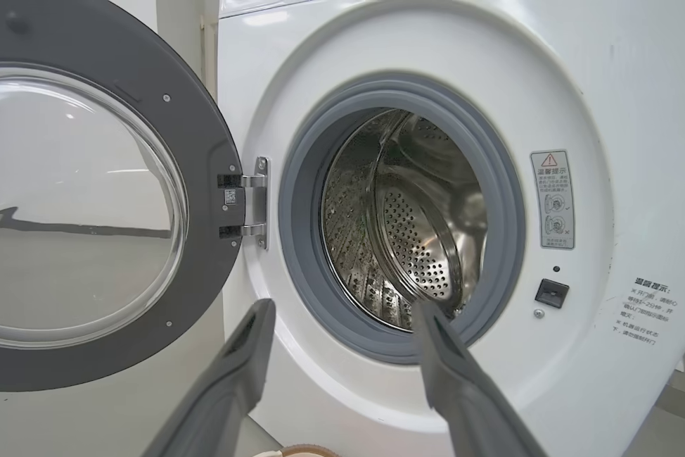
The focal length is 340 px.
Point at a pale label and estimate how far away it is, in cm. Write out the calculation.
Position in the image: (551, 199)
Endpoints: (548, 150), (560, 248)
Span in the image = √((560 − 548)² + (248 − 150)²) = 99 px
True span ≈ 8.3 cm
Distance = focal length × true span ÷ span in the image = 340 × 8.3 ÷ 99 = 28.5 cm
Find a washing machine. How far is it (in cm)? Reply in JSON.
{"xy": [586, 84], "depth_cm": 24.1}
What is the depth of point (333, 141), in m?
0.472
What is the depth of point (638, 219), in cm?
23.5
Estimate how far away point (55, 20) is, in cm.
32.1
